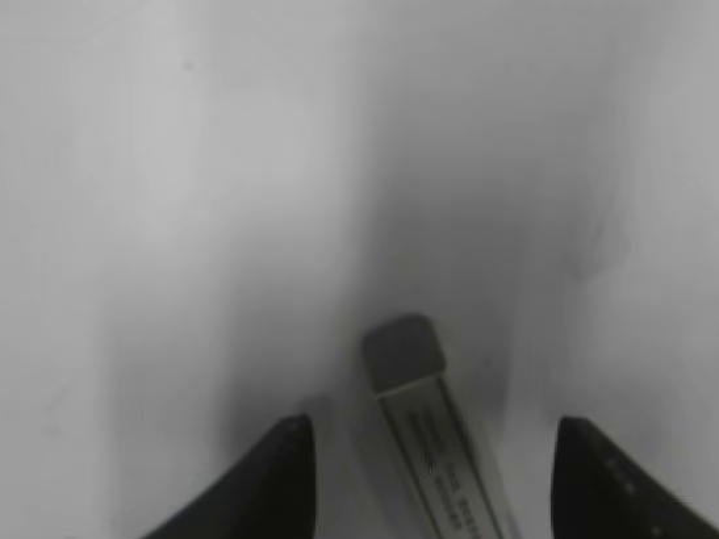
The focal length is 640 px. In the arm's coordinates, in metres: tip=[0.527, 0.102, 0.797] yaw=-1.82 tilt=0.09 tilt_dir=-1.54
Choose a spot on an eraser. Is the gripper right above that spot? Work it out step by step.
Eraser: pixel (440, 460)
Going straight down, the gripper lands at: (427, 446)
Error right in the picture ~ 0.003 m
Error up in the picture ~ -0.003 m
Picture right, in the arm's axes = (cos(yaw), sin(yaw)) = (cos(-1.82), sin(-1.82)) = (-0.247, -0.969)
Picture up, in the arm's axes = (-sin(yaw), cos(yaw)) = (0.969, -0.247)
Move = error right * picture right + error up * picture up = 0.003 * (-0.247, -0.969) + (-0.003) * (0.969, -0.247) = (-0.004, -0.002) m
Target = tip + move = (0.527, 0.102) + (-0.004, -0.002) = (0.523, 0.100) m
Length of the move = sqrt((-0.004)**2 + (-0.002)**2) = 0.004 m
Lined up (within 0.02 m)? 0.004 < 0.02, so yes
